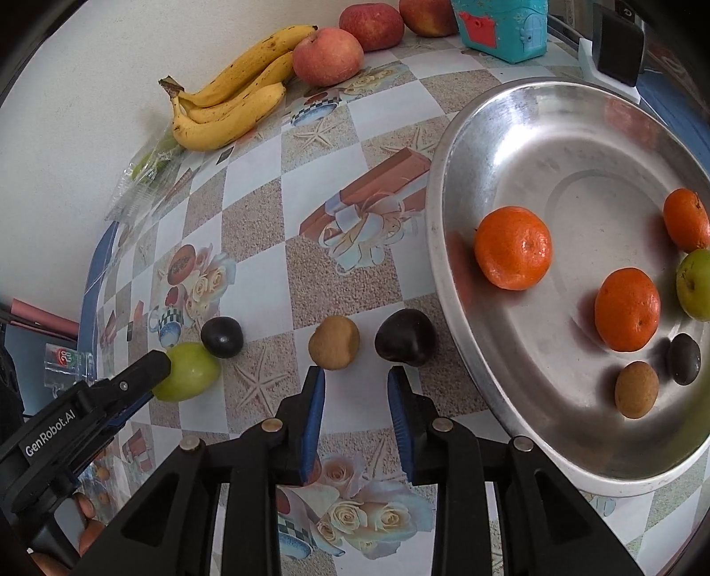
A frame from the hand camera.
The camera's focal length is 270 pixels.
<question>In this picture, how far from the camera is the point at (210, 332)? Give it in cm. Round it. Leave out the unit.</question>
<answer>15</answer>
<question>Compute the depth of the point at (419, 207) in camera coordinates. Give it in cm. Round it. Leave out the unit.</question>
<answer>14</answer>
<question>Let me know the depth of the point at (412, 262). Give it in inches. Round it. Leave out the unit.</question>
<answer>5</answer>
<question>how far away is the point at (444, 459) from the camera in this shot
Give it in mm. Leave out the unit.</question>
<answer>65</answer>
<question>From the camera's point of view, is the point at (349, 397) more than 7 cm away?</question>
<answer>Yes</answer>
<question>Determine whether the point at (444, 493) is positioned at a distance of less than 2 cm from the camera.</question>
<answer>No</answer>
